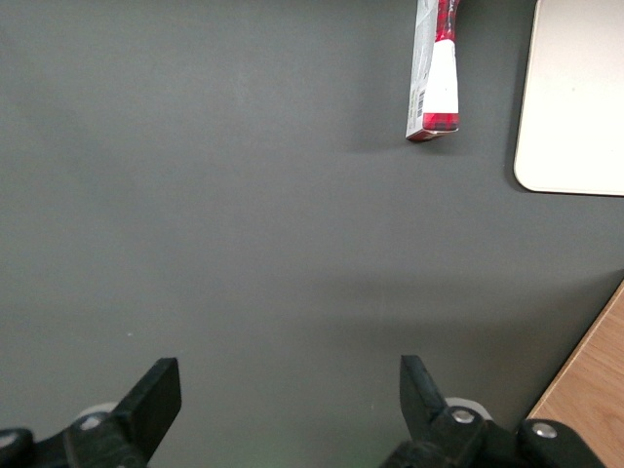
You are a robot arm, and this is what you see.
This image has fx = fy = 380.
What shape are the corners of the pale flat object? The visible corner of the pale flat object is rounded.
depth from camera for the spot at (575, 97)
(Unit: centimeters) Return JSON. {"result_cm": 49.0}
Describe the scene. A dark grey surface fills most of the view, with a red and white box at the top and a pale, flat object with a rounded corner at the top right. A piece of wood-grain material sits at the lower right. Two black gripper fingers reach in from the bottom, open and empty.
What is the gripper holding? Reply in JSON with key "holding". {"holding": null}
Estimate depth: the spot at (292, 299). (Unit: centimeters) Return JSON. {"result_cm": 54.8}
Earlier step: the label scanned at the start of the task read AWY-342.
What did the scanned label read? AWY-342
